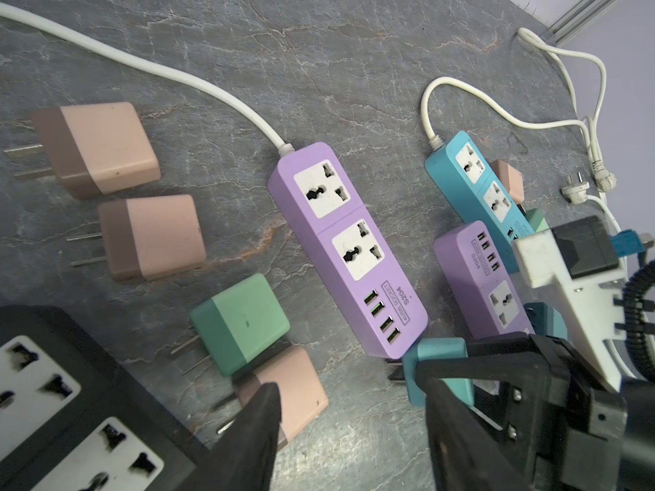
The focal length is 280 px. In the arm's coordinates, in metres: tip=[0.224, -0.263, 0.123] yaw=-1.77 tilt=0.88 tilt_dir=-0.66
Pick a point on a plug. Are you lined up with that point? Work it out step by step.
Plug: pixel (95, 145)
Going straight down, the gripper lands at: (277, 371)
Offset right in the picture ≈ -0.106 m
Offset up in the picture ≈ 0.111 m
Picture right, in the arm's axes = (cos(yaw), sin(yaw)) = (cos(-1.77), sin(-1.77)) = (-0.198, -0.980)
Picture up, in the arm's axes = (-sin(yaw), cos(yaw)) = (0.980, -0.198)
Move = offset right × picture right + offset up × picture up = -0.106 × (-0.198, -0.980) + 0.111 × (0.980, -0.198) = (0.130, 0.082) m
Goal = tip + move = (0.224, -0.263) + (0.130, 0.082) = (0.354, -0.181) m
Length of the move = √(0.130² + 0.082²) = 0.154 m
Lined up (within 0.02 m)? 0.154 ≥ 0.02, so no
